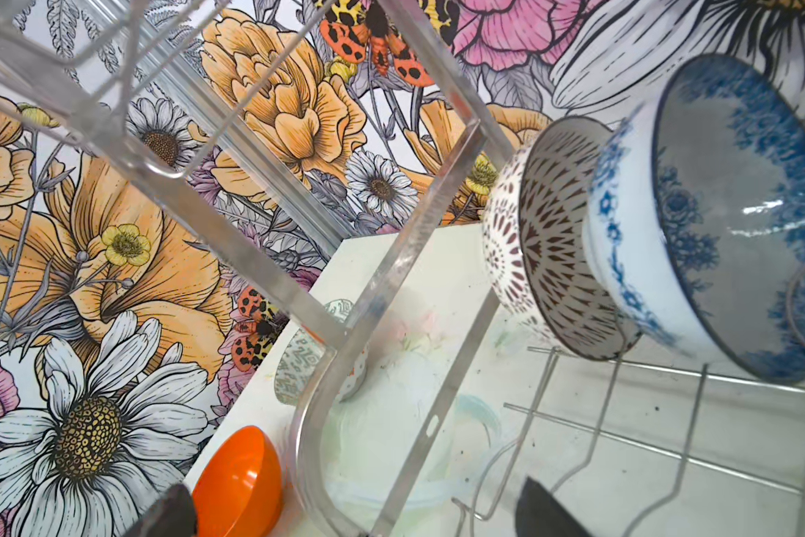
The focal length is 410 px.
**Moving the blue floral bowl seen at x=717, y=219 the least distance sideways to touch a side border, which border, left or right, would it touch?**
Right

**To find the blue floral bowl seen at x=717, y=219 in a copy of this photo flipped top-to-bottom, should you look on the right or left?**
Right

